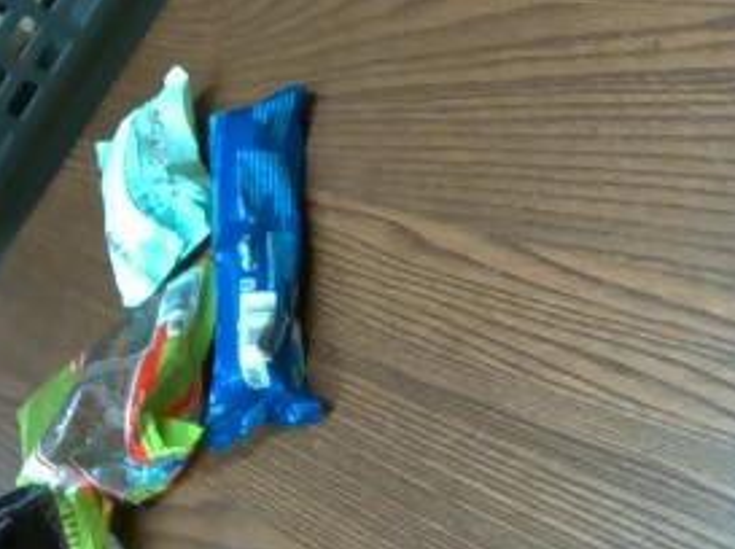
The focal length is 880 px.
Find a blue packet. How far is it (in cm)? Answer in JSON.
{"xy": [259, 394], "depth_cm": 40.8}
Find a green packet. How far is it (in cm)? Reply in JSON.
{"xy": [109, 421], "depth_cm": 41.5}
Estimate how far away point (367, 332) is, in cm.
42.5
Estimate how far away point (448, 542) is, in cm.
36.9
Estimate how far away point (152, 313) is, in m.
0.463
